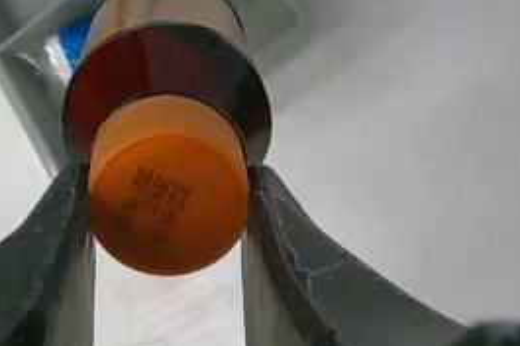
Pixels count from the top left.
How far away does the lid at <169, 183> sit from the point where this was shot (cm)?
12.7 centimetres
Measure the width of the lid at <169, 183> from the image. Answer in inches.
1.0 inches
